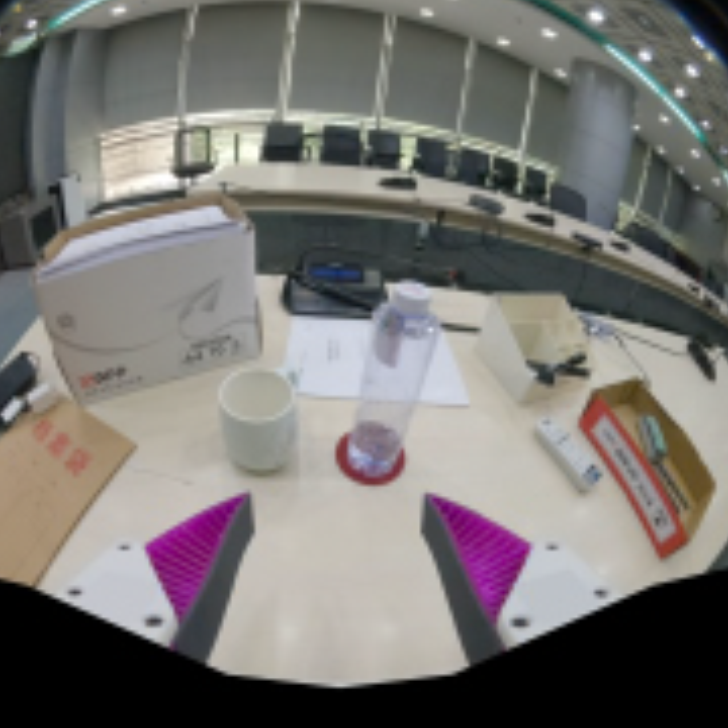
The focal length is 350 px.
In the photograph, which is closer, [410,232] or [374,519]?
[374,519]

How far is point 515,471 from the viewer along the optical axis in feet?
1.486

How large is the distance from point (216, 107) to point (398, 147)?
101.11 inches

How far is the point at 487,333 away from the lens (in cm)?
62.0

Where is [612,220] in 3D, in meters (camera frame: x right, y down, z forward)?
(3.354, -1.897, 3.497)

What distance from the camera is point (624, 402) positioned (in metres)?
0.608

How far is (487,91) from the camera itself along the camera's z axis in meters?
4.034

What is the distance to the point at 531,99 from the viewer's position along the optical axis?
4.124 meters

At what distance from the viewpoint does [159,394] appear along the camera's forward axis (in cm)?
46.0

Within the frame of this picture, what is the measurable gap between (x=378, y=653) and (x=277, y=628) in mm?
101

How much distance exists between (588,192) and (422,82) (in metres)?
2.792

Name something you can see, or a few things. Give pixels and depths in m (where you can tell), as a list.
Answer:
- white box [147, 301]: 0.388 m
- clear bottle [386, 386]
- white cup [260, 418]
- red coaster [370, 479]: 0.418 m
- red packet [645, 459]
- counter [333, 612]: 0.284 m

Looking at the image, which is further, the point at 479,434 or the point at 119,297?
the point at 479,434

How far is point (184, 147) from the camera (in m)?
3.455

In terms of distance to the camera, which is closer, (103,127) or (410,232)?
(410,232)

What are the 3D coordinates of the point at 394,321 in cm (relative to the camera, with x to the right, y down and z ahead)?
(2.4, -3.4, 27.8)

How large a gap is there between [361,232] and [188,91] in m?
3.714

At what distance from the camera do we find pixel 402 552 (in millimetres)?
348
